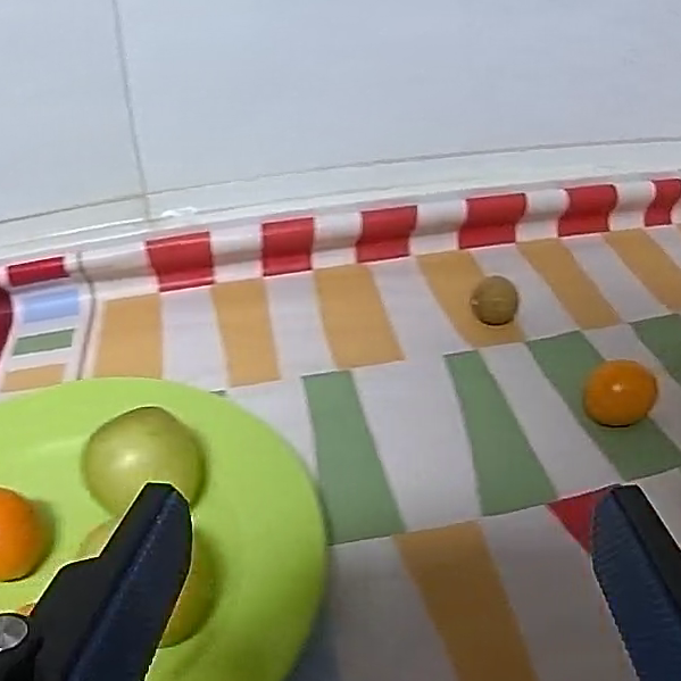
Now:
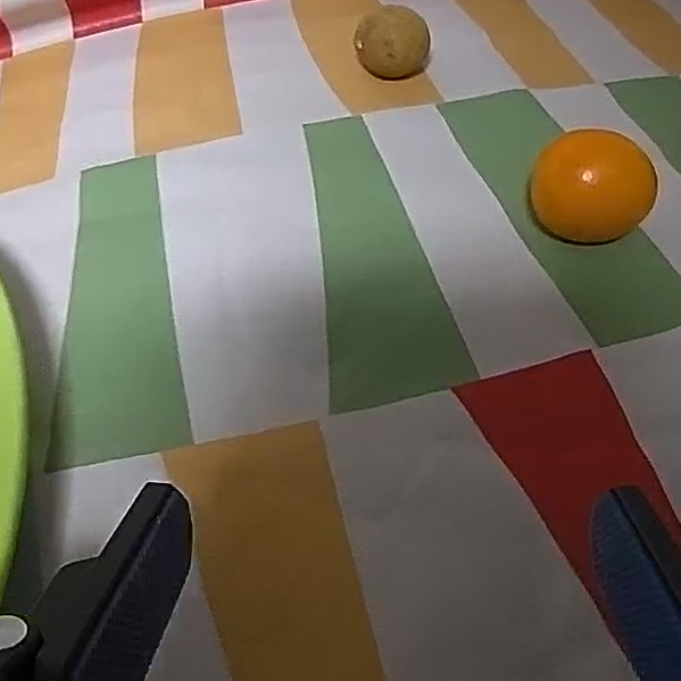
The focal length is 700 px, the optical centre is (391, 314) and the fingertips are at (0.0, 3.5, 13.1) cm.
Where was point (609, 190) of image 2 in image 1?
[629, 395]
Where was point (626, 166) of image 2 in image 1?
[639, 381]
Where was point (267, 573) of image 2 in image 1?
[457, 593]
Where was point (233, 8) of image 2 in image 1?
[377, 264]
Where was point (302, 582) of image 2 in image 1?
[476, 596]
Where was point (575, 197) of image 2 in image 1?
[610, 400]
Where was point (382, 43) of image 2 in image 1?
[491, 304]
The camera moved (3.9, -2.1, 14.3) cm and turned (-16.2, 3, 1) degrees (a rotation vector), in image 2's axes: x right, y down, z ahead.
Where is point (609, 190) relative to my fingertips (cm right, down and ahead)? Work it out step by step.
In image 1: (629, 395)
Lens distortion: too large to triangulate
Depth ~ 18.1 cm
Right of the camera ~ 5.9 cm
Down from the camera ~ -3.4 cm
From the fingertips = (right, down, depth) - fingertips = (5.9, -3.4, 18.1) - (0.0, 3.5, 13.1) = (5.9, -6.9, 5.0) cm
Is that point where the fingertips would close? no
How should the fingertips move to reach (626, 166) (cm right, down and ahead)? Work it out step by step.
In image 1: (639, 381)
Lens distortion: too large to triangulate
Depth ~ 18.2 cm
Right of the camera ~ 6.5 cm
Down from the camera ~ -4.1 cm
From the fingertips = (right, down, depth) - fingertips = (6.5, -4.1, 18.2) - (0.0, 3.5, 13.1) = (6.5, -7.6, 5.1) cm
Is that point where the fingertips would close? no
